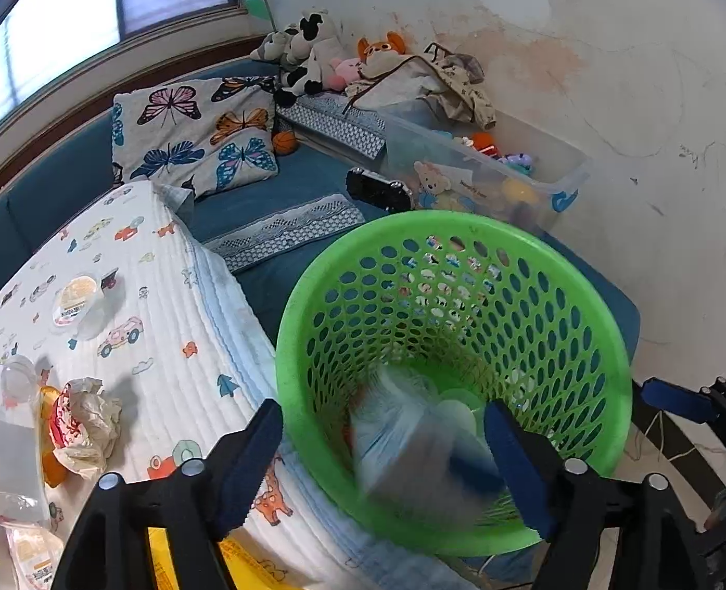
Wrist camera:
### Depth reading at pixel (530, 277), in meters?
0.277 m, roughly.

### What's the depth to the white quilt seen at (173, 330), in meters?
It's about 0.209 m away.

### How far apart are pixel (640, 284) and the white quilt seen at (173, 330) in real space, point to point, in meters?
My estimate is 0.916 m.

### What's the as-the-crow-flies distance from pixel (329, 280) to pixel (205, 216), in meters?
It comes to 0.739 m.

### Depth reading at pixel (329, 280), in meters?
0.237 m, roughly.

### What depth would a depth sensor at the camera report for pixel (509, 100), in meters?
0.645 m, roughly.

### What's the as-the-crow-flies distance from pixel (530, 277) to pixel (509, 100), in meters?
It comes to 0.642 m.

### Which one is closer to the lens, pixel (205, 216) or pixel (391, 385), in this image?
Pixel (391, 385), I think.

